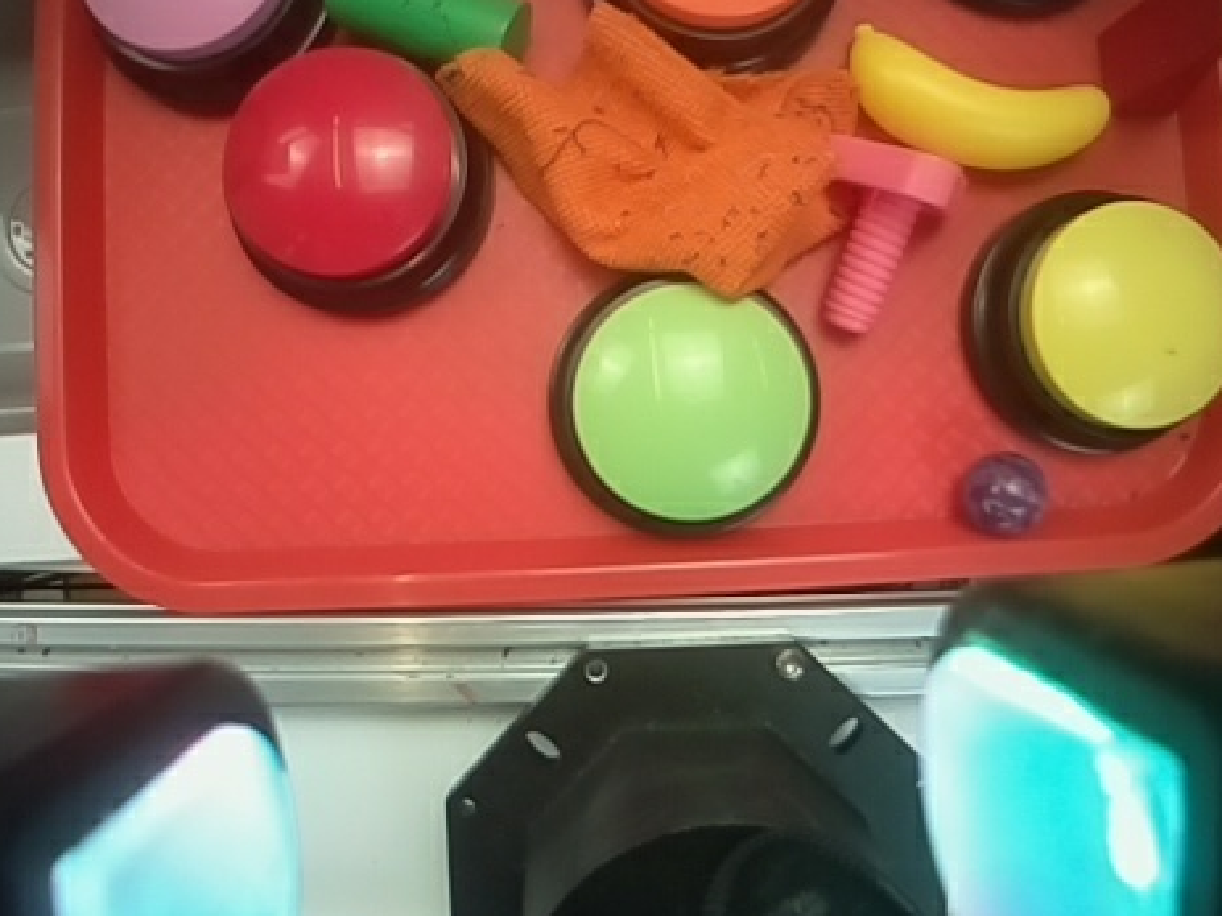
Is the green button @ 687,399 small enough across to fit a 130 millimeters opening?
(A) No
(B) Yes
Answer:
(B) Yes
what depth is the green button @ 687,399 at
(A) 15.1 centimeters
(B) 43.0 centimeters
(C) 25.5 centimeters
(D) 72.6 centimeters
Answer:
(C) 25.5 centimeters
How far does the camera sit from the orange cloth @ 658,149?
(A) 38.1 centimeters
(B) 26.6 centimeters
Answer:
(B) 26.6 centimeters
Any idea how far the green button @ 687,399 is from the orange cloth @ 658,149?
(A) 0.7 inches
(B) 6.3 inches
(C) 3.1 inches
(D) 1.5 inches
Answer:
(C) 3.1 inches
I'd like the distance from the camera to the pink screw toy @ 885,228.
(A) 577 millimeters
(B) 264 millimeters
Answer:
(B) 264 millimeters
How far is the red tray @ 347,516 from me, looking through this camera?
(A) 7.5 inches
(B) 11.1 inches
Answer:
(B) 11.1 inches
